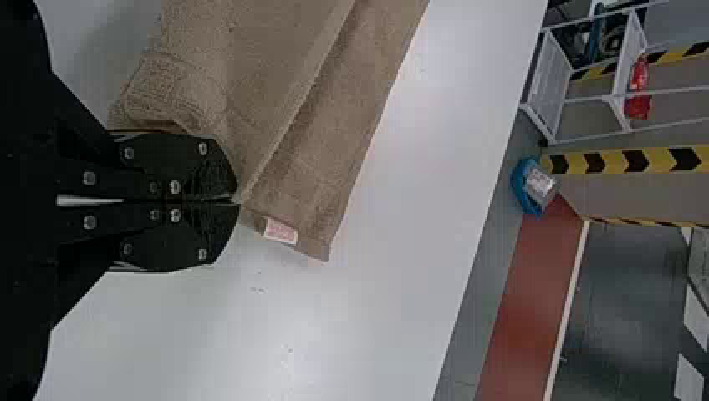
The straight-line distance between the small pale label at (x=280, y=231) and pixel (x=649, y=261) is 4.79 m.
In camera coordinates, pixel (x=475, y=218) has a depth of 0.48 m.
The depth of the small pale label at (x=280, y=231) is 0.28 m.
